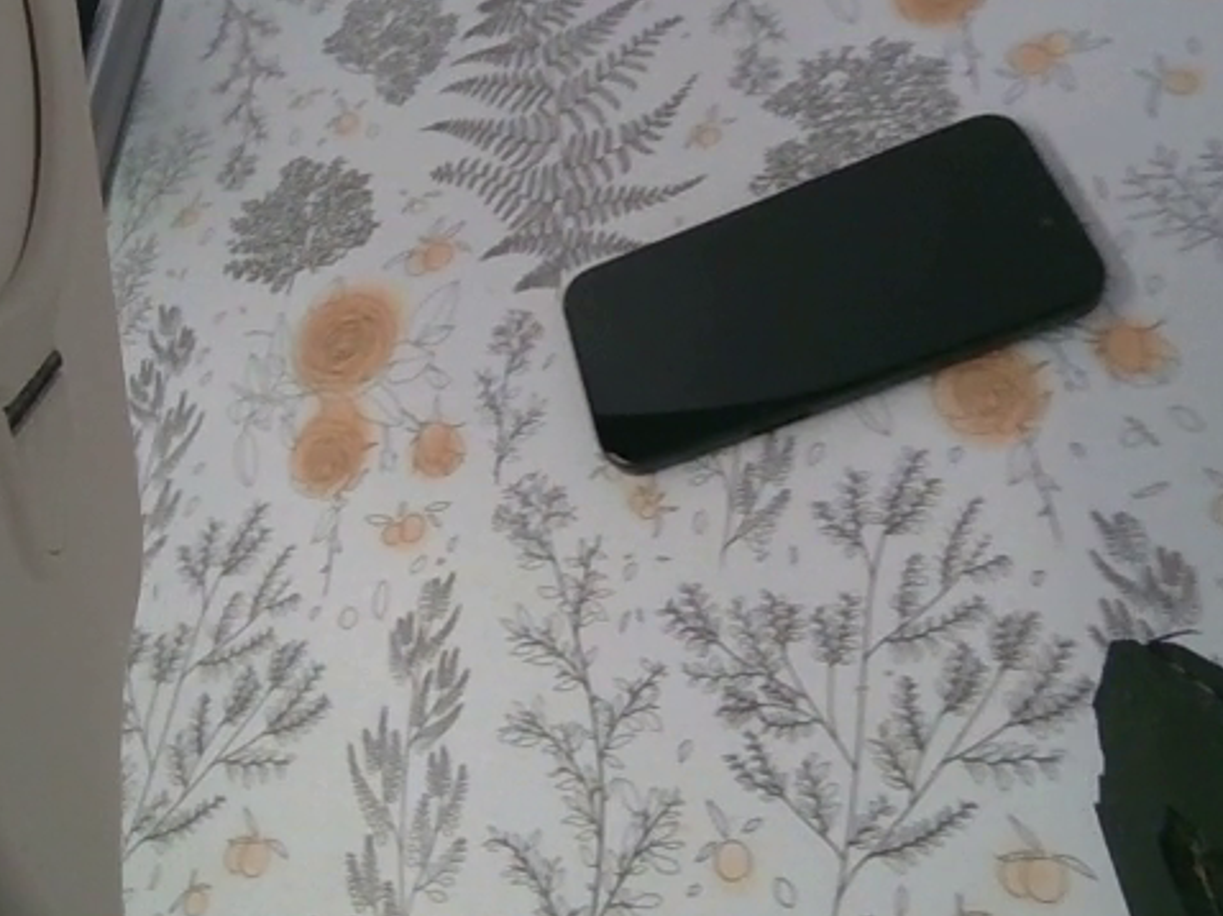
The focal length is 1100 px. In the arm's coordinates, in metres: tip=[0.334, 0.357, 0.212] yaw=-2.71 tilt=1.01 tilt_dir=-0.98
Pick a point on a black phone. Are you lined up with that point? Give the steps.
Black phone: at (917, 257)
Spot straight below the gripper: (796, 893)
Offset right in the image ≈ 0.051 m
Offset up in the image ≈ 0.161 m
Image right, in the arm's axes = (cos(yaw), sin(yaw)) = (cos(-2.71), sin(-2.71)) = (-0.908, -0.418)
Image up, in the arm's axes = (-sin(yaw), cos(yaw)) = (0.418, -0.908)
Move = offset right × image right + offset up × image up = 0.051 × (-0.908, -0.418) + 0.161 × (0.418, -0.908) = (0.021, -0.168) m
Target = tip + move = (0.334, 0.357) + (0.021, -0.168) = (0.355, 0.189) m
Distance to move = √(0.021² + (-0.168)²) = 0.169 m
Lined up (within 0.02 m)? 0.169 ≥ 0.02, so no
